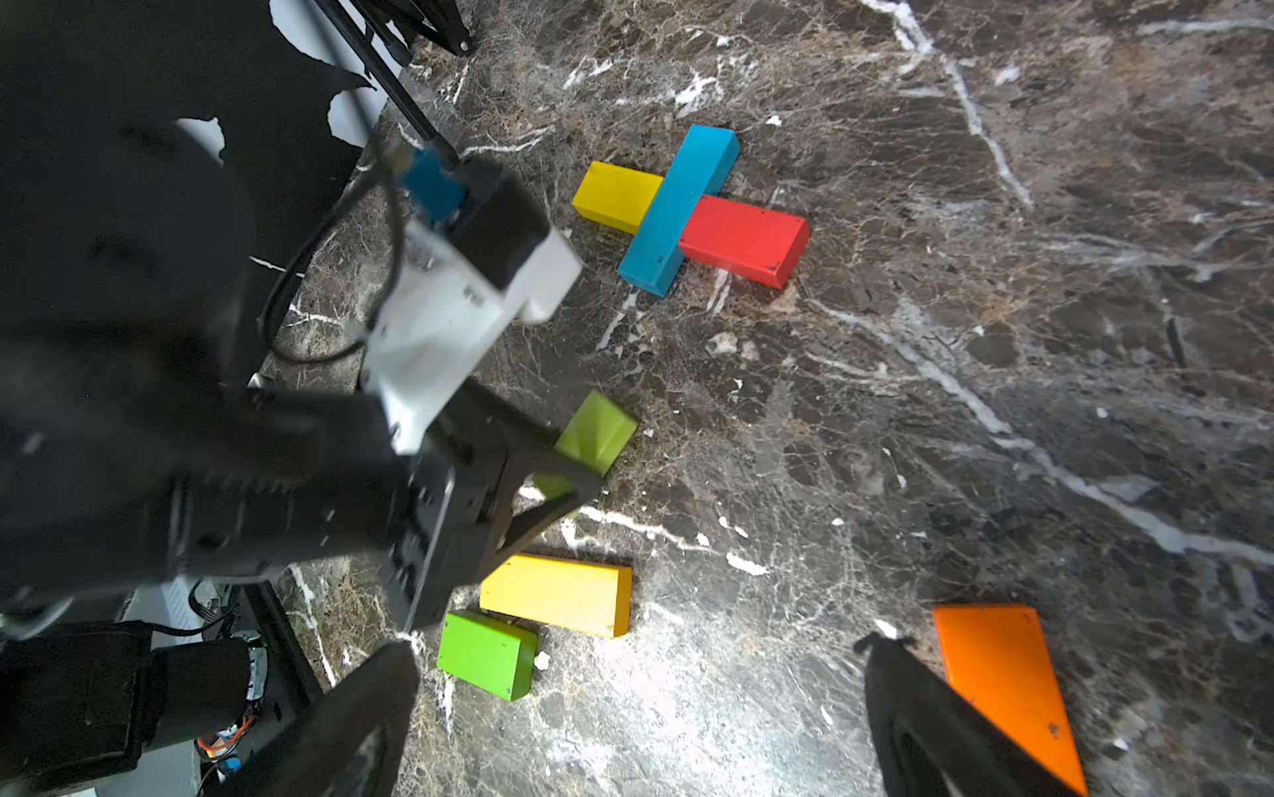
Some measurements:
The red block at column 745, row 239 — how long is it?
Approx. 6.1 cm

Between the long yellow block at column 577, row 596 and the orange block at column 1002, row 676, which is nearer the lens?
The orange block

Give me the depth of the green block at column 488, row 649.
Approx. 24.6 cm

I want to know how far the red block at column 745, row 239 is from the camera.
Approx. 22.4 cm

